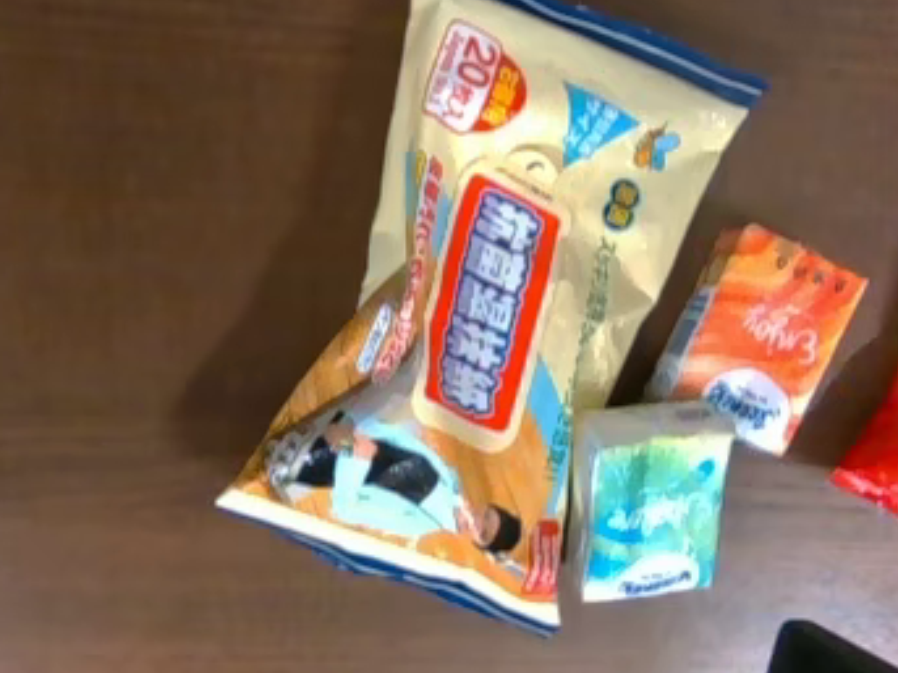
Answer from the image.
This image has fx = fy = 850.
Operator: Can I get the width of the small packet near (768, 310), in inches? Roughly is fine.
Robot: 2in
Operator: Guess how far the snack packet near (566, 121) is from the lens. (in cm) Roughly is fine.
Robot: 30cm
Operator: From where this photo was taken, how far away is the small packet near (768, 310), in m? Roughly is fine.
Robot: 0.32m
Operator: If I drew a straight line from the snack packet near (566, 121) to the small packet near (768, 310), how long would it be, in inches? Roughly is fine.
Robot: 4in
